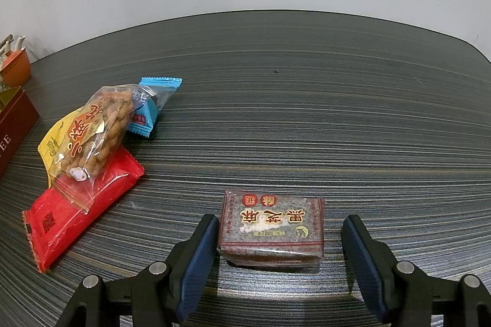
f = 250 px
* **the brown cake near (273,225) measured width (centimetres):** 4.6
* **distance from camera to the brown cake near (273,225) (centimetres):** 10.6
